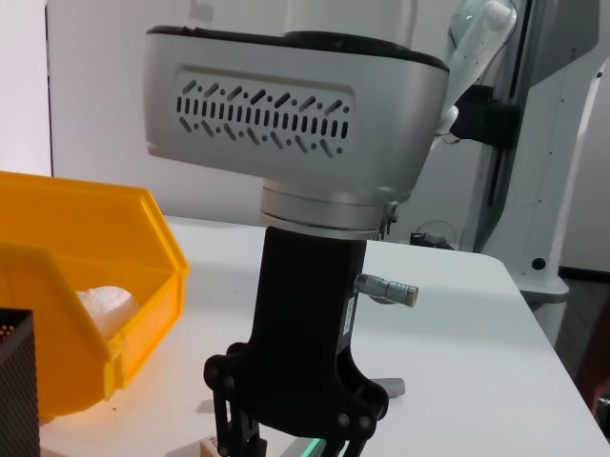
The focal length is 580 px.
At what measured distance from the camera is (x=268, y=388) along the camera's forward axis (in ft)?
0.715

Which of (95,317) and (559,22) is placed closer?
(95,317)

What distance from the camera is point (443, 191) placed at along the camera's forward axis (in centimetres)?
217.3

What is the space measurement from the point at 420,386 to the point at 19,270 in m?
0.285

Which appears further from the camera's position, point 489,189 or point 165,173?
point 489,189

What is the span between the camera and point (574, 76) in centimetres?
173.1

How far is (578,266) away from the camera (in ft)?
8.828

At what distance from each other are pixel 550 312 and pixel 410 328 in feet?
5.068

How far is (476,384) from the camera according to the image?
446 mm

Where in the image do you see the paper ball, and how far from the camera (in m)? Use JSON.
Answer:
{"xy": [104, 304], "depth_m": 0.415}

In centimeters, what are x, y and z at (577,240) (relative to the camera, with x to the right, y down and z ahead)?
(126.2, 4.4, 265.8)

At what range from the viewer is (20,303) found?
0.326 m

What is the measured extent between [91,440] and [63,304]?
0.088 metres

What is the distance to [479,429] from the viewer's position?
391 millimetres

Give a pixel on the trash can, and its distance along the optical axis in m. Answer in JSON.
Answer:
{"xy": [142, 314], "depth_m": 0.375}

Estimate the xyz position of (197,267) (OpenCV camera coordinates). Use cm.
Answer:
(-10.7, 3.9, 61.7)

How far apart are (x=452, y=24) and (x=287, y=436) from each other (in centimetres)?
179.8

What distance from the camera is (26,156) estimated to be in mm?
736

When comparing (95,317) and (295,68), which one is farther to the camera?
(95,317)
